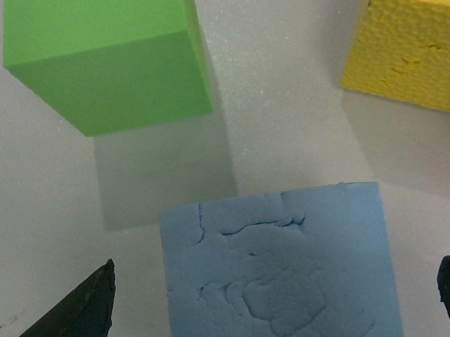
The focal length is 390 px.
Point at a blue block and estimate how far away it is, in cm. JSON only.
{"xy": [284, 319], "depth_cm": 9.8}
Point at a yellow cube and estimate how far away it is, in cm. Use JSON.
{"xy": [447, 34], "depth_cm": 13.0}
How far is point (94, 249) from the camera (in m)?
0.177
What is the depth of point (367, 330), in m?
0.095
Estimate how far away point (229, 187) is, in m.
0.178
